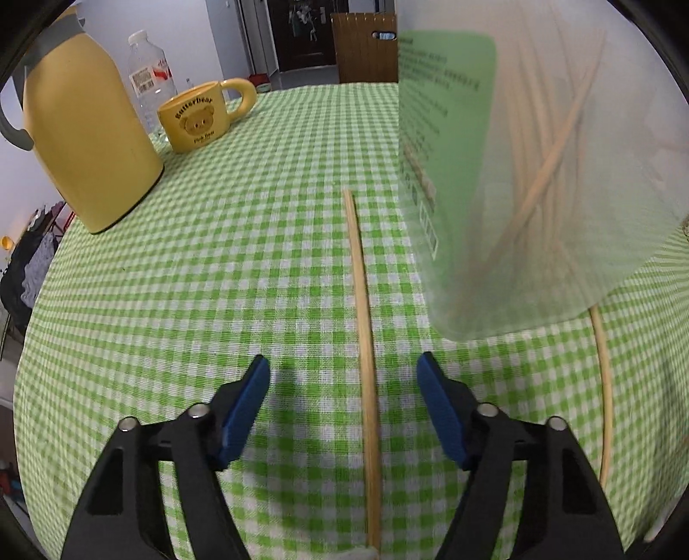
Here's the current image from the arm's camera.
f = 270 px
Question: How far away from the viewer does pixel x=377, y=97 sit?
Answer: 32.7 cm.

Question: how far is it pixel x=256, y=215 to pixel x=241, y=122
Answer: 23.5 cm.

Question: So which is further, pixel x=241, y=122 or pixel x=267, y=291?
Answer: Pixel x=241, y=122.

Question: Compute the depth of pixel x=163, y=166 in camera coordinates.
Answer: 27.3 cm.

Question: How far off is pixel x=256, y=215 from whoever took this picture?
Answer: 19.8 cm.

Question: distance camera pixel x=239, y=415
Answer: 7.6 cm.

